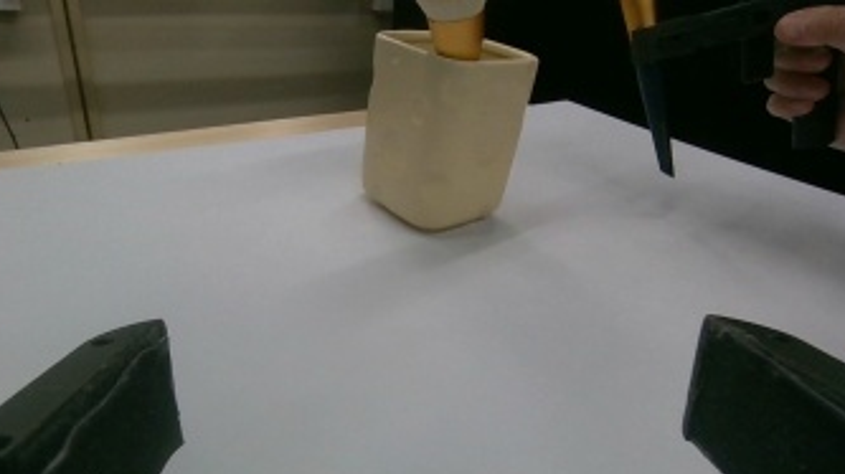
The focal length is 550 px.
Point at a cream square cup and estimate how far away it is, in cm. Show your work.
Pixel: (447, 105)
Opposite edges: (430, 230), (455, 62)
Size in the image = √((455 − 430)² + (230 − 62)²) = 170 px
True size ≈ 10.1 cm
Distance from the camera = focal length × true size / size in the image = 550 × 10.1 / 170 = 32.7 cm
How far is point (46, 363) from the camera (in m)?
0.23
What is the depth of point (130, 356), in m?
0.08
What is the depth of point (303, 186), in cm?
40.2
